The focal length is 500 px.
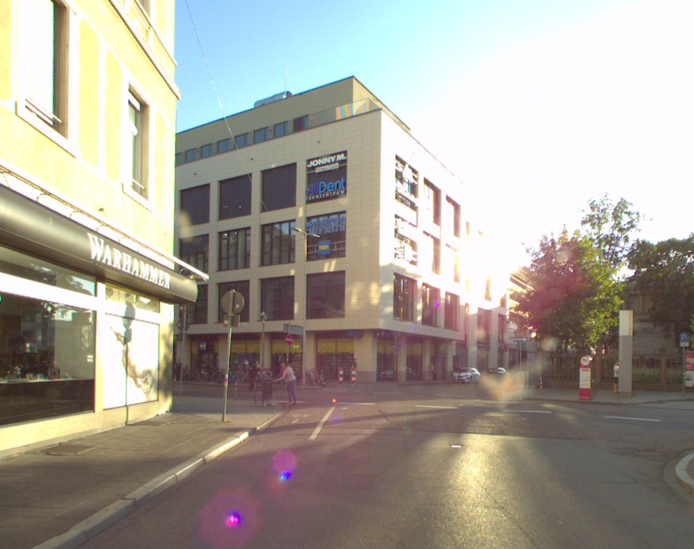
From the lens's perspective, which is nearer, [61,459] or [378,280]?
[61,459]

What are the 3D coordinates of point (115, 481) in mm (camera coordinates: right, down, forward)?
(-2911, 2574, 6248)

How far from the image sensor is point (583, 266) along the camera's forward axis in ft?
101

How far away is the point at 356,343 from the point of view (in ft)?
123

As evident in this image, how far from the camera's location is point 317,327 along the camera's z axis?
3791 centimetres

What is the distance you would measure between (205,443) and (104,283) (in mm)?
3992

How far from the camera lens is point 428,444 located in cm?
901

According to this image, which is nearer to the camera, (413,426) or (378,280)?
(413,426)

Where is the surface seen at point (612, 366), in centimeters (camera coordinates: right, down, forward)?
(1635, 547, 2943)

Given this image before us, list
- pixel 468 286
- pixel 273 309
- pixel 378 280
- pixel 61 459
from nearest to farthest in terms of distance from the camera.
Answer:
1. pixel 61 459
2. pixel 378 280
3. pixel 468 286
4. pixel 273 309

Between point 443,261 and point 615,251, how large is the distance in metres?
17.3

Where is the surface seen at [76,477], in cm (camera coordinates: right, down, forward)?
(-342, 256, 632)

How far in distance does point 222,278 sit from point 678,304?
53.6 m

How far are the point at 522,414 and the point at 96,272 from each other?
445 inches

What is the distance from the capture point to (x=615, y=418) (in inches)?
524

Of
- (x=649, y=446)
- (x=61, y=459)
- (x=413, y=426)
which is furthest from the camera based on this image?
(x=413, y=426)

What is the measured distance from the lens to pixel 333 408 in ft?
53.6

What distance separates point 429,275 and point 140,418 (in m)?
33.2

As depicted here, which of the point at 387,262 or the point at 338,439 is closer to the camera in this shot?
the point at 338,439

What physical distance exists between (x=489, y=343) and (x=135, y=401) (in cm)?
5425

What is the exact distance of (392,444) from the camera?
359 inches

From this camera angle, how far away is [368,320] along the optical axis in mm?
35621

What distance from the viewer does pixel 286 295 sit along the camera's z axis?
69.1 m
